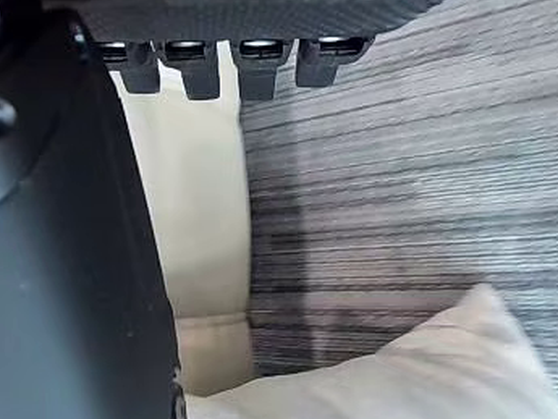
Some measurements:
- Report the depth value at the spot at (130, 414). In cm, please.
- The camera is 6.4 cm from the spot at (130, 414).
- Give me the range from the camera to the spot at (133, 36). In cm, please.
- Roughly 7.8 cm from the viewpoint.
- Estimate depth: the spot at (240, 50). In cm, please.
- 10.0 cm from the camera.
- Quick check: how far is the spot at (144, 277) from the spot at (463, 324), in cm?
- They're about 39.6 cm apart.
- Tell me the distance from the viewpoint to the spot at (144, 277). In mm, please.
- The depth is 71 mm.
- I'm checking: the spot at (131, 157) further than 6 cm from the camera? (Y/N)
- Y.
